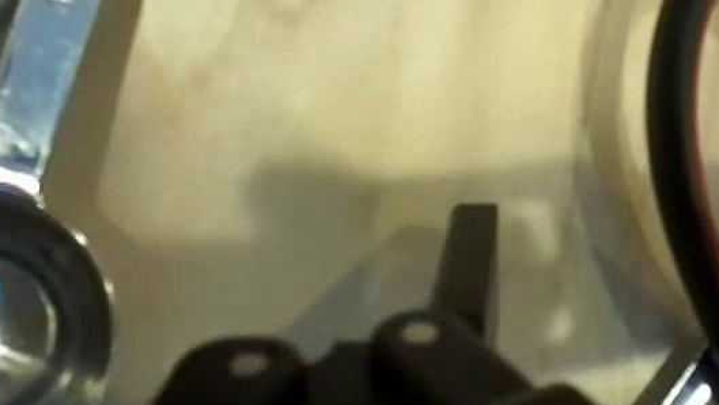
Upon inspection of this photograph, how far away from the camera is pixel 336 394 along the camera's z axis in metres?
0.12

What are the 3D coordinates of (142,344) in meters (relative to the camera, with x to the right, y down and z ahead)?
(-0.035, 0.024, 0.179)

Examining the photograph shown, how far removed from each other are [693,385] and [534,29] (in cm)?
7.3

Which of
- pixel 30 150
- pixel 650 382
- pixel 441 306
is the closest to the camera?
pixel 441 306

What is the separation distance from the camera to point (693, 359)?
0.595 feet

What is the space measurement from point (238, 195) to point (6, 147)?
1.42 inches

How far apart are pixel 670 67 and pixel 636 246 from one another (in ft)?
0.12

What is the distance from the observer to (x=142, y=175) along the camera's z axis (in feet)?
0.58

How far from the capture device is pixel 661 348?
0.601 ft

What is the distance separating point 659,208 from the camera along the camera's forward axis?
0.17 metres

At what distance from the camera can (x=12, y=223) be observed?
158mm

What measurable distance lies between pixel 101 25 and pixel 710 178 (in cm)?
11.0

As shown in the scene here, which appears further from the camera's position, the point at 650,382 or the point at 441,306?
the point at 650,382

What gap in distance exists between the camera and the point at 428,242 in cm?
18.0

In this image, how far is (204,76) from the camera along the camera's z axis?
6.90 inches

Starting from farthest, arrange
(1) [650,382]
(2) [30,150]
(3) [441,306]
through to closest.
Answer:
1. (1) [650,382]
2. (2) [30,150]
3. (3) [441,306]

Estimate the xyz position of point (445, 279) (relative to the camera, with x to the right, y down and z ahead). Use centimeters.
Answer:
(1.2, 1.0, 13.5)

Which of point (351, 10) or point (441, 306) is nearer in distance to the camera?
point (441, 306)

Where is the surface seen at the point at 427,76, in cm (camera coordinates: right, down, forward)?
(1.2, -2.2, 17.7)

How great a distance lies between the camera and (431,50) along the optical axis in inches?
6.95

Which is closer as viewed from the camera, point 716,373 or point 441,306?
point 441,306

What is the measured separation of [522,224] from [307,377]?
70mm

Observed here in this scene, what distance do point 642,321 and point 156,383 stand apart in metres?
0.09
